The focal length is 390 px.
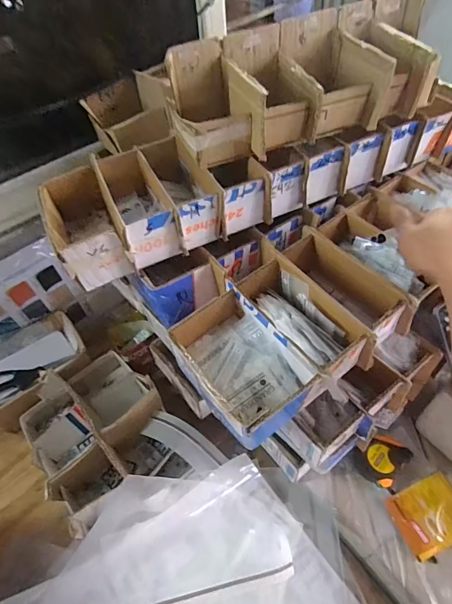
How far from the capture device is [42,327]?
2.716ft

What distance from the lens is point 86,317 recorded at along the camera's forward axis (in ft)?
2.928

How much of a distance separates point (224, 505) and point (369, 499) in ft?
0.750

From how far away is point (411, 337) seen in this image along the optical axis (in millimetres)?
511

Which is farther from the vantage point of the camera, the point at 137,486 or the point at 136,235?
the point at 137,486

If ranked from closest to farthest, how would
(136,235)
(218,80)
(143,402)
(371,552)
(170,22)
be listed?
(136,235) → (218,80) → (371,552) → (143,402) → (170,22)

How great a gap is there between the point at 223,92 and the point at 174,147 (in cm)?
10.4

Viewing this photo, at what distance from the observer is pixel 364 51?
1.553 feet

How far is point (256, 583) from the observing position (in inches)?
22.21

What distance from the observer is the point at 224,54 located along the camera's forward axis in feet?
1.592

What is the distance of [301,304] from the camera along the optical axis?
0.495 metres

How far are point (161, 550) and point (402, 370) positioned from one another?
446 mm

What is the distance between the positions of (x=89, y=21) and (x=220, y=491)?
93.7 cm

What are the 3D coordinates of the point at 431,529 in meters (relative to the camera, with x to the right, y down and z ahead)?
(0.304, 0.337, 0.575)

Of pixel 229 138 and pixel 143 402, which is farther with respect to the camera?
pixel 143 402

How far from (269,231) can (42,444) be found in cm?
55.3

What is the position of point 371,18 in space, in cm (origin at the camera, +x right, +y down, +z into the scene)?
(19.8, -38.4, 52.6)

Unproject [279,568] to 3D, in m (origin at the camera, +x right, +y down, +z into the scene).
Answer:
(0.077, 0.389, 0.566)

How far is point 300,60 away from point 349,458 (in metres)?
0.609

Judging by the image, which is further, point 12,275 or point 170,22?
point 170,22

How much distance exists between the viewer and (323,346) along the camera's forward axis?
1.448 ft

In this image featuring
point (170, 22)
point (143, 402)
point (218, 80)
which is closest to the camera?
point (218, 80)

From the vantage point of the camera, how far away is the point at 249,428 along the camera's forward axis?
1.237 feet
